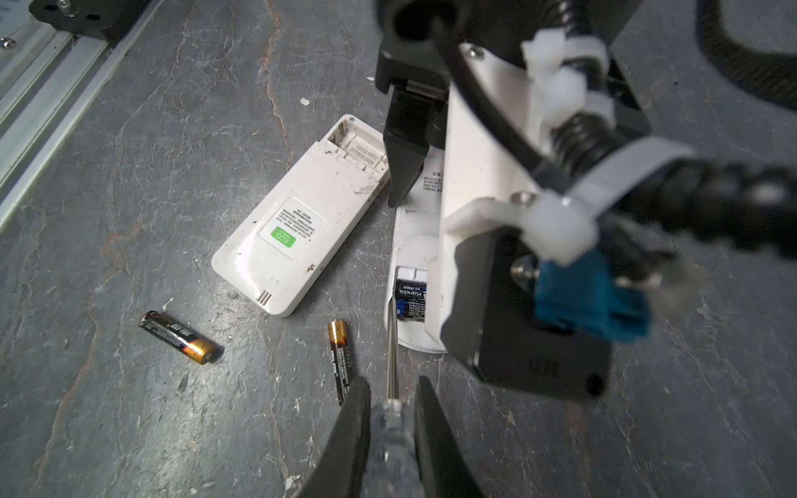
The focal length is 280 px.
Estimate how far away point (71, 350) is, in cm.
15.8
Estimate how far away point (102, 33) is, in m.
0.228
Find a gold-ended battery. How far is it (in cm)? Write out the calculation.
Position in the image: (153, 322)
Edge pixels: (143, 315), (213, 358)
Size in the image = sqrt((213 - 143)^2 + (358 - 315)^2) = 82 px
Real size ≈ 4.5 cm
Distance = focal length * real size / size in the image = 280 * 4.5 / 82 = 15.4 cm
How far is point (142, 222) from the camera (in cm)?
18.5
